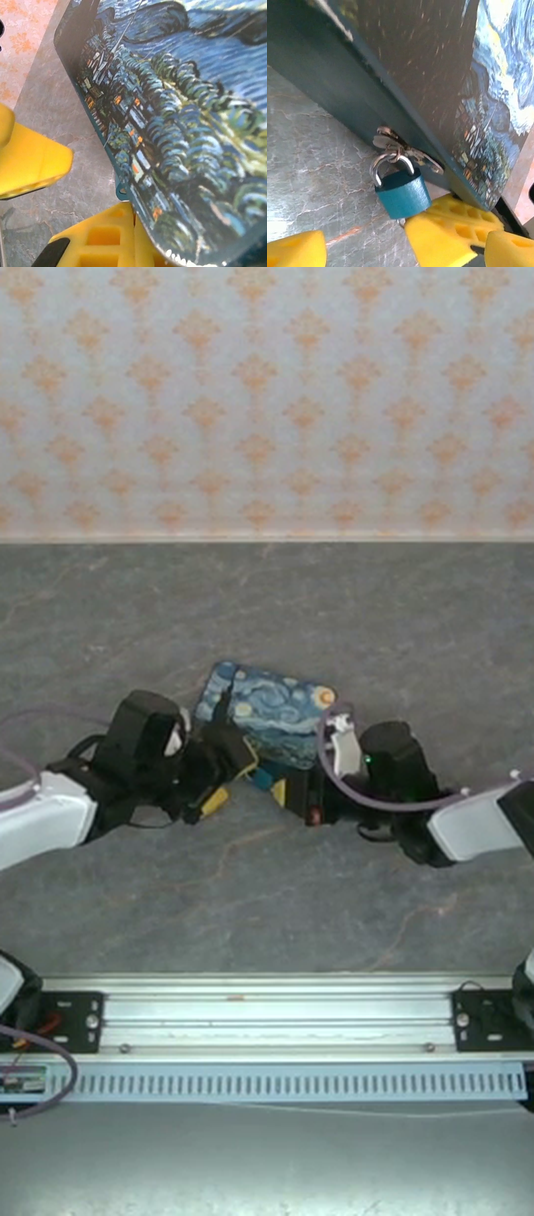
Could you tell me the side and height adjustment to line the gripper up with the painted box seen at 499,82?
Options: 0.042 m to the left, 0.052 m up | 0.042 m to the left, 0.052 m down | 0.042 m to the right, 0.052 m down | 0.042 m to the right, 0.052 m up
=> 0.042 m to the right, 0.052 m up
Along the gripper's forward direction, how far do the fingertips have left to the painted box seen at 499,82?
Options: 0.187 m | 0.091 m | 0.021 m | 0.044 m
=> 0.044 m
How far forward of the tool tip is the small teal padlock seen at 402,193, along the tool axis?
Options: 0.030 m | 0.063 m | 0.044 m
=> 0.030 m
